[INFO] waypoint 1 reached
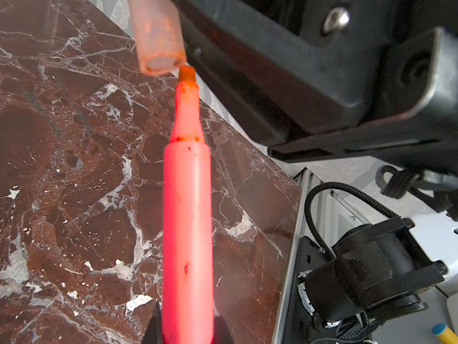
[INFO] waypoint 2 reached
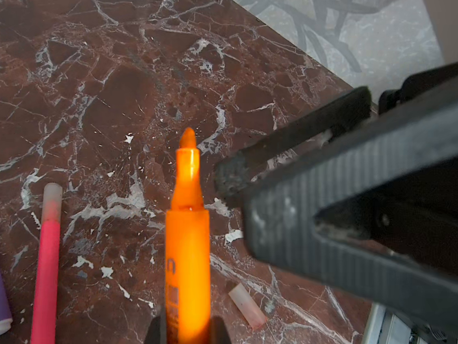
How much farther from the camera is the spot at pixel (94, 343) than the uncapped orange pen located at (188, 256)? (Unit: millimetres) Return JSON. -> {"answer_mm": 111}
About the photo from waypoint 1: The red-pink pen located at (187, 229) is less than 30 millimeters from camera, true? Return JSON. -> {"answer": false}
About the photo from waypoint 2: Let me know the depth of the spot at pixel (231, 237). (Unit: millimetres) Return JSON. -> {"answer_mm": 290}
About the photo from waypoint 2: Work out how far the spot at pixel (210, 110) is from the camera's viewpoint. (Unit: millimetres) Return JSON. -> {"answer_mm": 379}
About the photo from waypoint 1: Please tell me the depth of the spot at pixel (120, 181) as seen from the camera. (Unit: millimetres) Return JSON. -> {"answer_mm": 327}
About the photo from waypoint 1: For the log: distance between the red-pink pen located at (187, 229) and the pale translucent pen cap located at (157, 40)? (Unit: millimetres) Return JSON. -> {"answer_mm": 56}
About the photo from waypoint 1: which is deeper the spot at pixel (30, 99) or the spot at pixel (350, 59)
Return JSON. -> {"answer": "spot at pixel (30, 99)"}
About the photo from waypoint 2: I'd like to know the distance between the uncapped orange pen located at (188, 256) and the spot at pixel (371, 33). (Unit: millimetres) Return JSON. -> {"answer_mm": 615}
